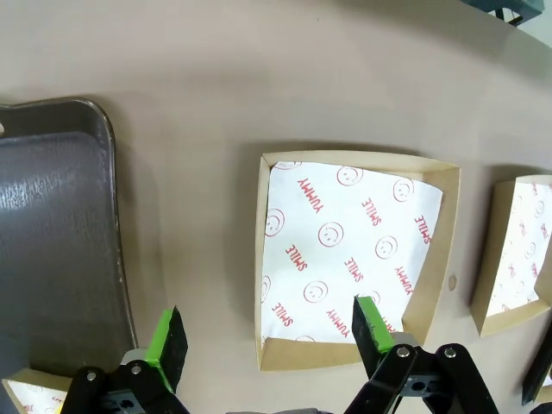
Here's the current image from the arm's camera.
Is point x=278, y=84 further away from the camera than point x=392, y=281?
No
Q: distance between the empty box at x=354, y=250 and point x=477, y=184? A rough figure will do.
Approx. 12 cm
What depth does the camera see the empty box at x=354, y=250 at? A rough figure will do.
Approx. 21 cm
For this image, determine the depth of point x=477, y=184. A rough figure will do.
Approx. 22 cm
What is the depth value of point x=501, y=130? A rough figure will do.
Approx. 21 cm
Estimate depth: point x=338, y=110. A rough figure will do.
Approx. 19 cm
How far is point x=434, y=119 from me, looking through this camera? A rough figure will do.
Approx. 20 cm
